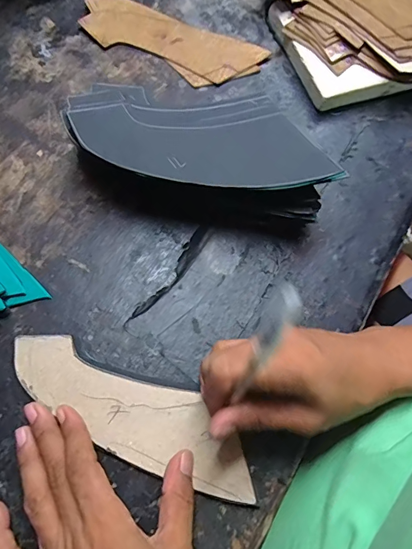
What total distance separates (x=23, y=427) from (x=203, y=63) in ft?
1.172

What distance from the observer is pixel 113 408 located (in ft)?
0.900

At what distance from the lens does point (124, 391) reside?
27.8cm

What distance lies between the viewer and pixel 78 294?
0.309m

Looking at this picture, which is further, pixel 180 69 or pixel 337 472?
pixel 180 69

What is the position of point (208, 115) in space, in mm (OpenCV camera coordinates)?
(2, -129, 319)

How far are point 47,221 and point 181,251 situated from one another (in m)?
0.114

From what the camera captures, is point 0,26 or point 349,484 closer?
point 349,484

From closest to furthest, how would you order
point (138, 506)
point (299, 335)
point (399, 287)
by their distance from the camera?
point (299, 335)
point (138, 506)
point (399, 287)

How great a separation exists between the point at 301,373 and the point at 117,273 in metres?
0.168

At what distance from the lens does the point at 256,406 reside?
226 millimetres

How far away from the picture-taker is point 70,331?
0.296 metres

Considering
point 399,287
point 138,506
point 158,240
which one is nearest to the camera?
point 138,506

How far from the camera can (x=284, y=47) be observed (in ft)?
1.321

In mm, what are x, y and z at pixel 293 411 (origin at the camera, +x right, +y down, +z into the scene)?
(51, 79, 227)

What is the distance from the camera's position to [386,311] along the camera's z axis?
38.3 cm

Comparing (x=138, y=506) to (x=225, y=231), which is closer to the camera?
(x=138, y=506)

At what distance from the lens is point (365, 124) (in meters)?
0.376

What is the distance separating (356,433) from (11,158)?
1.153 ft

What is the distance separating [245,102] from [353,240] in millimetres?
147

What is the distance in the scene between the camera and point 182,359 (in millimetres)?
294

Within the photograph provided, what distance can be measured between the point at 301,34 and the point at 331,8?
0.123 ft

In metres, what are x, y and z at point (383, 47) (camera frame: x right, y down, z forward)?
(0.162, -0.208, 0.361)
